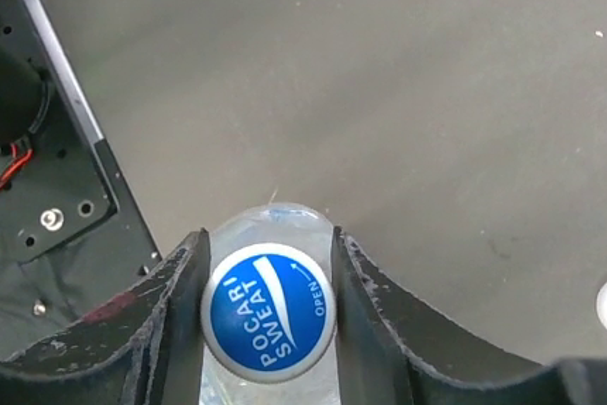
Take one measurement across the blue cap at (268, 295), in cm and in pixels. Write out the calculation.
Real size ≈ 3.0 cm
Edge pixels: (268, 243), (268, 381)
Size in pixels = 381 - 243 = 138 px
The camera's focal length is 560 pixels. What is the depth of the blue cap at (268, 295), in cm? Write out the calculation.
Depth = focal length * real size / size in pixels = 560 * 3.0 / 138 = 12.2 cm
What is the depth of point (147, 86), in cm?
35.5
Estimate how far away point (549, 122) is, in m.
0.309
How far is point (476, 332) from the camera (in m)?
0.291
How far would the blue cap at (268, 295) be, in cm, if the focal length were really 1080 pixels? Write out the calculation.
Depth = focal length * real size / size in pixels = 1080 * 3.0 / 138 = 23.5 cm
